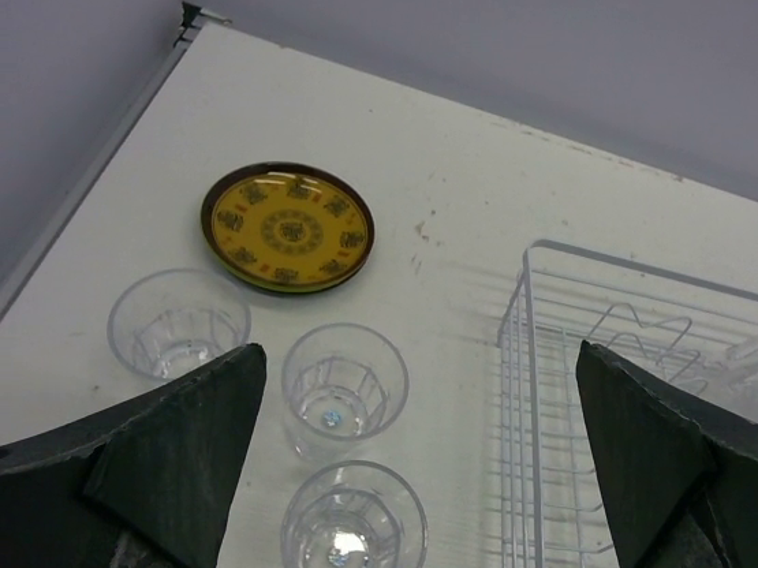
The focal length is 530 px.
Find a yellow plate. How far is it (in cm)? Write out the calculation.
Position in the image: (288, 228)
Edges: (201, 228), (373, 228)
Size in pixels = 373 − 201 = 172 px
Real size ≈ 15.1 cm
Depth = focal length × real size / size in pixels = 530 × 15.1 / 172 = 46.5 cm
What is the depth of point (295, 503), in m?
0.366
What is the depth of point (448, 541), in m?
0.398
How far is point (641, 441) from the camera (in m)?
0.107
